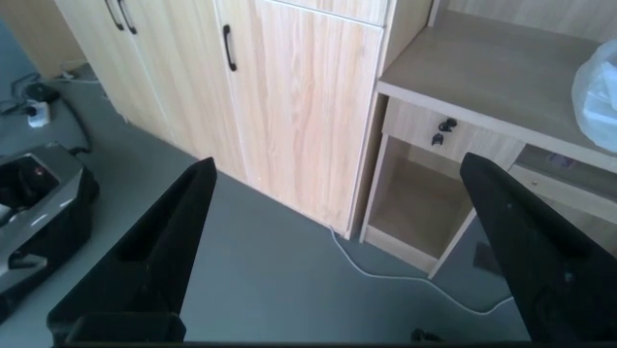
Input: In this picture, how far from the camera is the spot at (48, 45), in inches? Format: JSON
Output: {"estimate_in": 52.9}
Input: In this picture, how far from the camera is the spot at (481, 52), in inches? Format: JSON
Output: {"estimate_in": 25.9}
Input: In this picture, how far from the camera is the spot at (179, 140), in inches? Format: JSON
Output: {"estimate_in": 43.8}
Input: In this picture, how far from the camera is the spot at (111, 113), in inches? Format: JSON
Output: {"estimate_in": 51.3}
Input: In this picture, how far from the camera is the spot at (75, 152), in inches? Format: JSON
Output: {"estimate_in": 40.8}
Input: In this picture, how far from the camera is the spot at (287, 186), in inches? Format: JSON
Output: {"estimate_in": 37.1}
